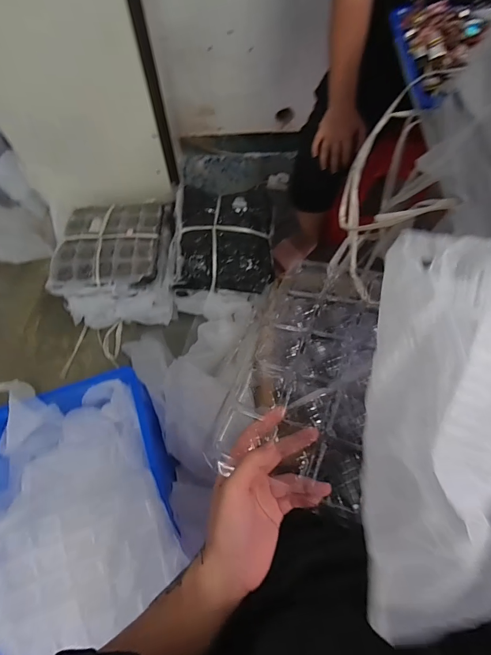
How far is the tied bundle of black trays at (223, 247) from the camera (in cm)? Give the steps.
Edges: (187, 185), (187, 295)
Physical size ~ 34.8 cm
Size in the image = 295 - 185 = 110 px
Focal length ~ 340 px
Distance from the camera = focal length * physical size / size in the image = 340 * 34.8 / 110 = 107.6 cm
